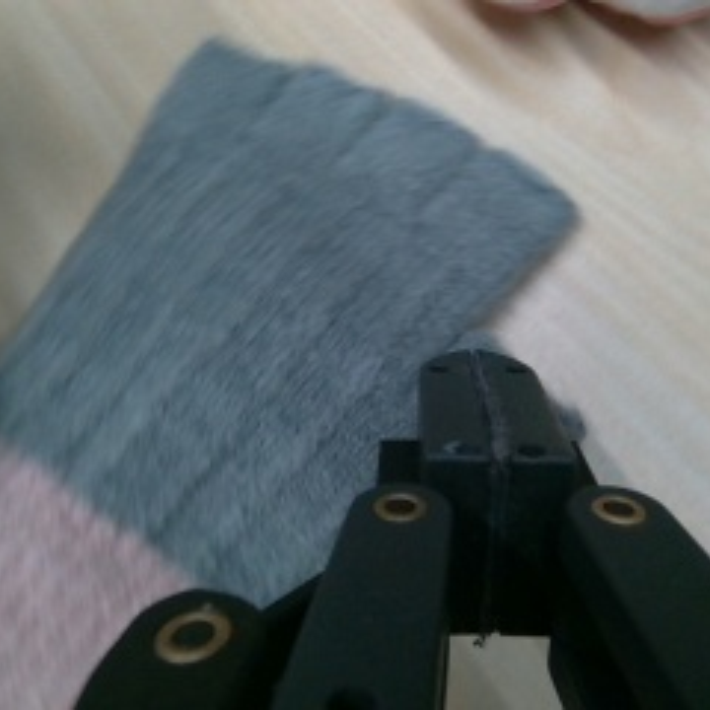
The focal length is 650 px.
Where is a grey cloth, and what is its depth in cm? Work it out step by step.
Position in the image: (315, 235)
Edges: (127, 528), (406, 102)
Apparent size = sqrt((406 - 127)^2 + (528 - 102)^2) = 509 px
Real size: about 10.6 cm
Depth = focal length * real size / apparent size = 650 * 10.6 / 509 = 13.5 cm
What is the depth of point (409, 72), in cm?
15.3
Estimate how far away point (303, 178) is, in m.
0.137
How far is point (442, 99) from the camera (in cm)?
15.0
